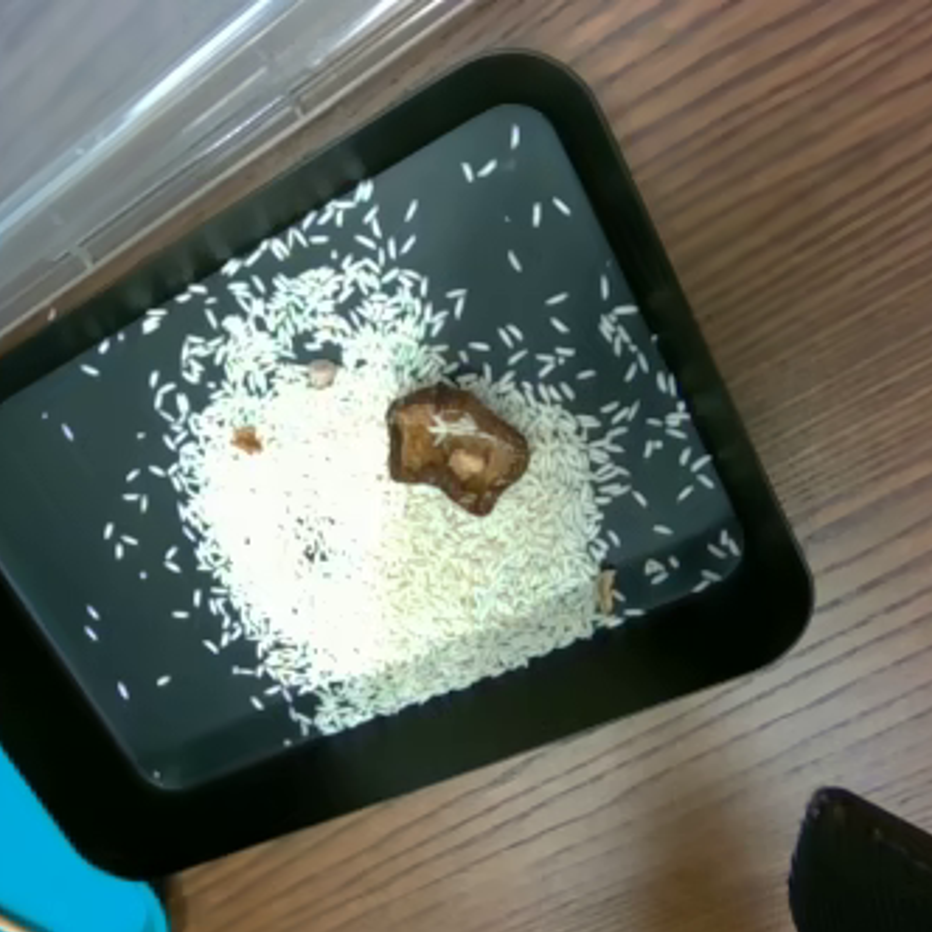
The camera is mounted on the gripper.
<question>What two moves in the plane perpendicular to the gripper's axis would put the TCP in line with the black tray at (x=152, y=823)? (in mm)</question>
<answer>Left by 80 mm; down by 193 mm</answer>
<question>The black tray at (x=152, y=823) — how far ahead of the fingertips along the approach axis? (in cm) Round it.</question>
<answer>20 cm</answer>
